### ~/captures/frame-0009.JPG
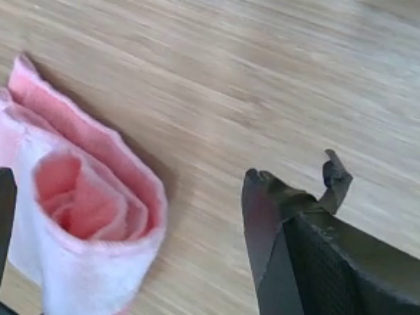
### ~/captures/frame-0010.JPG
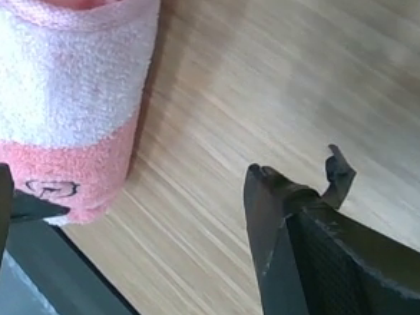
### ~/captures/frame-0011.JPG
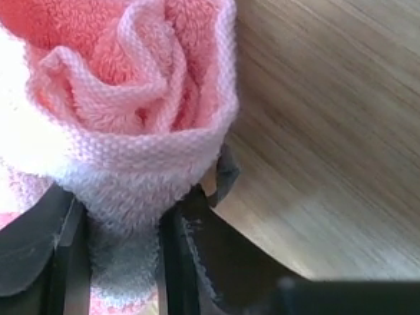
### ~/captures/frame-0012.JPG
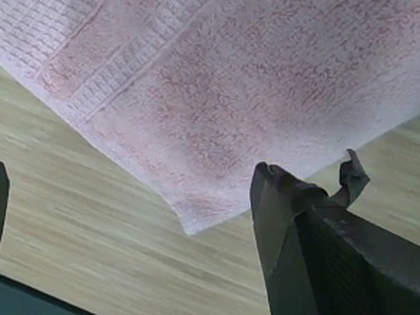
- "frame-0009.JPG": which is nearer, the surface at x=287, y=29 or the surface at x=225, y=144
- the surface at x=287, y=29
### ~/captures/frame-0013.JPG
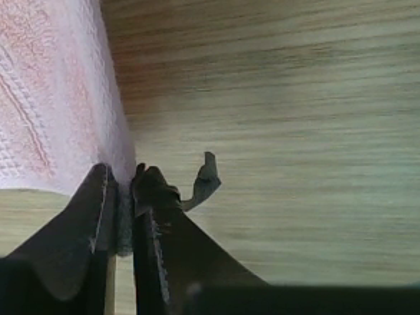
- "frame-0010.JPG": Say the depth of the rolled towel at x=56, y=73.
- 163 mm
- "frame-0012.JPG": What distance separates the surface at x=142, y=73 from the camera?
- 172 mm
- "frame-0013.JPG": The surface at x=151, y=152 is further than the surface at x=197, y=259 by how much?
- 92 mm
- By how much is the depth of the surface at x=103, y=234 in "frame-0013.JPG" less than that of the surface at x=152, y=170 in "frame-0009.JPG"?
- 178 mm
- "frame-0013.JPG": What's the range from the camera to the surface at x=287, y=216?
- 184 mm
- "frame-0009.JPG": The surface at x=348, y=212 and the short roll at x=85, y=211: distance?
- 125 mm
